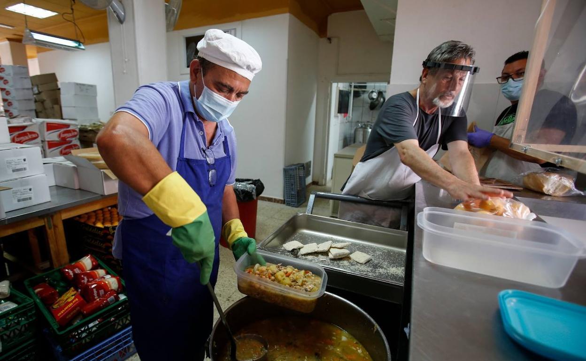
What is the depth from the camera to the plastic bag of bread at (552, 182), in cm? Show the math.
Edges: (525, 188), (585, 191)
Physical size across the view ≈ 34.7 cm
Apparent size = sqrt((585 - 525)^2 + (191 - 188)^2) = 60 px
Focal length ≈ 280 px
Depth = focal length * physical size / apparent size = 280 * 34.7 / 60 = 161.9 cm
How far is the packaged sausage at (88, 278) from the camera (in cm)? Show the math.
Edges: (74, 284), (103, 269)
Physical size across the view ≈ 20.6 cm
Apparent size = sqrt((103 - 74)^2 + (284 - 269)^2) = 33 px
Depth = focal length * physical size / apparent size = 280 * 20.6 / 33 = 174.8 cm
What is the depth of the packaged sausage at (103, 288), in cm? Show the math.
Edges: (81, 294), (121, 281)
Physical size across the view ≈ 24.4 cm
Apparent size = sqrt((121 - 81)^2 + (294 - 281)^2) = 42 px
Depth = focal length * physical size / apparent size = 280 * 24.4 / 42 = 162.7 cm
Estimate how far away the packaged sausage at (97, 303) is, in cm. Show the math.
Edges: (81, 313), (117, 294)
Physical size across the view ≈ 23.6 cm
Apparent size = sqrt((117 - 81)^2 + (313 - 294)^2) = 41 px
Depth = focal length * physical size / apparent size = 280 * 23.6 / 41 = 161.2 cm
